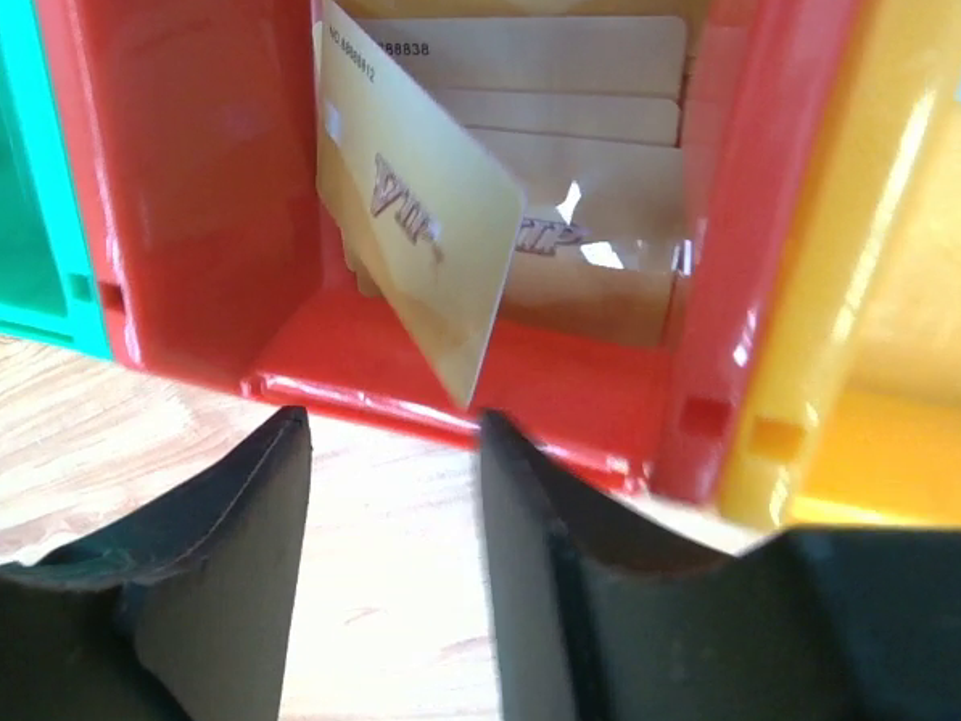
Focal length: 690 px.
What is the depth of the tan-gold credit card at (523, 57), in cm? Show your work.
Actual size ≈ 1.5 cm
Opposite edges: (523, 18), (523, 90)
Apparent size = 90 − 18 = 72 px
Distance = focal length × actual size ÷ apparent size = 690 × 1.5 ÷ 72 = 14.4 cm
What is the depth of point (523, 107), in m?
0.160
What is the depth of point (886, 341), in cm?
15.7
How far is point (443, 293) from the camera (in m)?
0.144
